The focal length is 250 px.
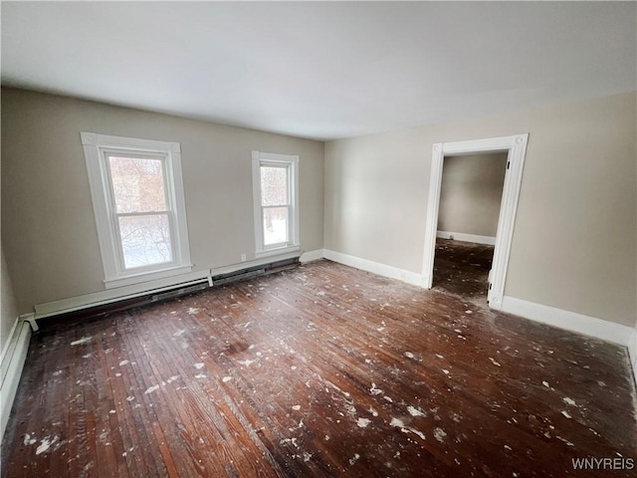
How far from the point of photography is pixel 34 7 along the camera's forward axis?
1.22 metres

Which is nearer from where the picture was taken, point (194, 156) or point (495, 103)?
point (495, 103)

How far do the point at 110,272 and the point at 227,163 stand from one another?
2.03m

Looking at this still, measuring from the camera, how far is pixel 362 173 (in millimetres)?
4387

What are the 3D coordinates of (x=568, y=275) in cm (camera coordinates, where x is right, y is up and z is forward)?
(266, -39, 264)

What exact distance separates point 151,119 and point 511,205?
4.40 meters

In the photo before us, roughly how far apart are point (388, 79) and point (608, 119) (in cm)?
215

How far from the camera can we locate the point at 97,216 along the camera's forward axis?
2.78 meters

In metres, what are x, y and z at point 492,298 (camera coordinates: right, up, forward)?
(2.20, -0.75, 3.15)

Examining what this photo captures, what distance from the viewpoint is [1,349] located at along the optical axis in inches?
74.9

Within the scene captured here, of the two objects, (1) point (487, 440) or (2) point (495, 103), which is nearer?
(1) point (487, 440)

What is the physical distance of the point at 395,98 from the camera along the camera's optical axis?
244 centimetres

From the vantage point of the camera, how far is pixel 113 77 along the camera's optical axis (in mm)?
2023

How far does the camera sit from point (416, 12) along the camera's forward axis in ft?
4.06

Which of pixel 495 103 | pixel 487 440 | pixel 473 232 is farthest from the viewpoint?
pixel 473 232

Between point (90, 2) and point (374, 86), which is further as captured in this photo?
point (374, 86)

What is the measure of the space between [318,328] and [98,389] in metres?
1.87

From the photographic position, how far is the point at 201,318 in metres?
2.90

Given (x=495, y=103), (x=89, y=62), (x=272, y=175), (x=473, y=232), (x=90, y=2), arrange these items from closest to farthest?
(x=90, y=2)
(x=89, y=62)
(x=495, y=103)
(x=272, y=175)
(x=473, y=232)

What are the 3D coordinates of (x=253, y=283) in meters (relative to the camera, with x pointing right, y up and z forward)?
(-1.04, -0.71, 3.97)

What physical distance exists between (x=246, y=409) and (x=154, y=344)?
4.33 feet

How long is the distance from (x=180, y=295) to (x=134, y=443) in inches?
87.4

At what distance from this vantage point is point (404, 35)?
4.68ft
